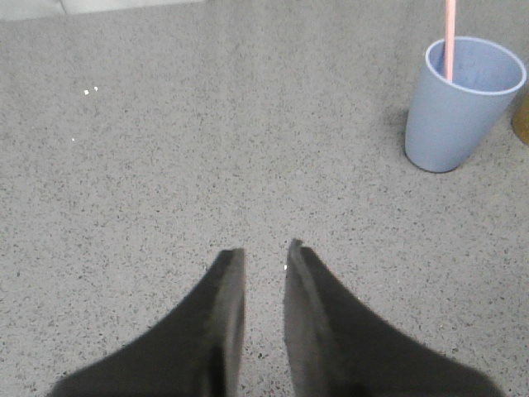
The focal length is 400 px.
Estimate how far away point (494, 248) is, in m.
0.343
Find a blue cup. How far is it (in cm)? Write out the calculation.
Position in the image: (452, 115)
Edge pixels: (420, 75), (490, 128)
Apparent span = sqrt((490 - 420)**2 + (128 - 75)**2) = 88 px
True span ~ 7.3 cm
Distance from the camera = focal length * true span / apparent span = 400 * 7.3 / 88 = 33.2 cm
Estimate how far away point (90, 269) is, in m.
0.323
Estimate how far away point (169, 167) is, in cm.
39.4
